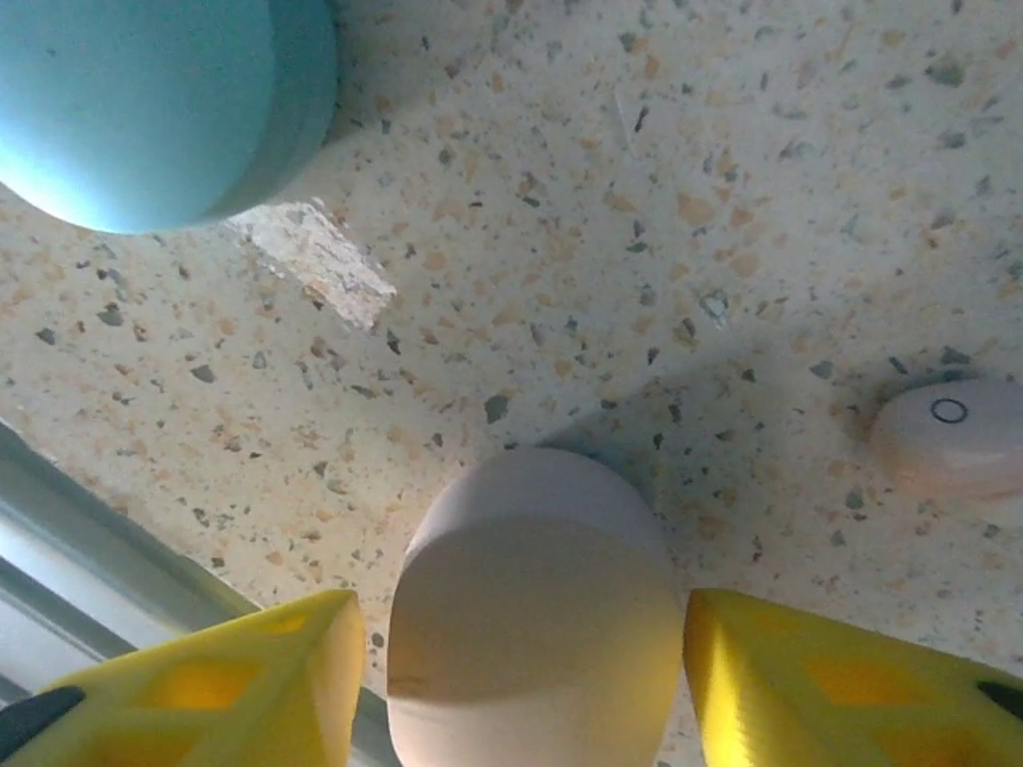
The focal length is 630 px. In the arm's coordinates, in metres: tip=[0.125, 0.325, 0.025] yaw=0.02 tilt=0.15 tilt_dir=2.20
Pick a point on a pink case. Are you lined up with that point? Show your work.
Pink case: pixel (537, 593)
Spot straight below the gripper: (523, 622)
Gap right in the image ≈ 0.002 m
Gap up in the image ≈ 0.012 m
Image right, in the arm's axes = (cos(yaw), sin(yaw)) = (cos(0.02), sin(0.02)) = (1.000, 0.020)
Image up, in the arm's axes = (-sin(yaw), cos(yaw)) = (-0.020, 1.000)
Move = gap right × image right + gap up × image up = 0.002 × (1.000, 0.020) + 0.012 × (-0.020, 1.000) = (0.002, 0.012) m
Target = tip + move = (0.125, 0.325) + (0.002, 0.012) = (0.127, 0.337) m
Distance to move = √(0.002² + 0.012²) = 0.012 m
Lined up (within 0.02 m)? 0.012 < 0.02, so yes
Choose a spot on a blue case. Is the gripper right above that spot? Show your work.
Blue case: pixel (144, 96)
Spot straight below the gripper: (523, 622)
Gap right in the image ≈ -0.038 m
Gap up in the image ≈ 0.072 m
Image right, in the arm's axes = (cos(yaw), sin(yaw)) = (cos(0.02), sin(0.02)) = (1.000, 0.020)
Image up, in the arm's axes = (-sin(yaw), cos(yaw)) = (-0.020, 1.000)
Move = gap right × image right + gap up × image up = -0.038 × (1.000, 0.020) + 0.072 × (-0.020, 1.000) = (-0.039, 0.071) m
Target = tip + move = (0.125, 0.325) + (-0.039, 0.071) = (0.086, 0.396) m
Distance to move = √((-0.039)² + 0.071²) = 0.081 m
Lined up (within 0.02 m)? 0.081 ≥ 0.02, so no
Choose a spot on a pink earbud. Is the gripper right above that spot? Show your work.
Pink earbud: pixel (950, 430)
Spot straight below the gripper: (523, 622)
Gap right in the image ≈ 0.057 m
Gap up in the image ≈ 0.030 m
Image right, in the arm's axes = (cos(yaw), sin(yaw)) = (cos(0.02), sin(0.02)) = (1.000, 0.020)
Image up, in the arm's axes = (-sin(yaw), cos(yaw)) = (-0.020, 1.000)
Move = gap right × image right + gap up × image up = 0.057 × (1.000, 0.020) + 0.030 × (-0.020, 1.000) = (0.056, 0.031) m
Target = tip + move = (0.125, 0.325) + (0.056, 0.031) = (0.181, 0.356) m
Distance to move = √(0.056² + 0.031²) = 0.064 m
Lined up (within 0.02 m)? 0.064 ≥ 0.02, so no
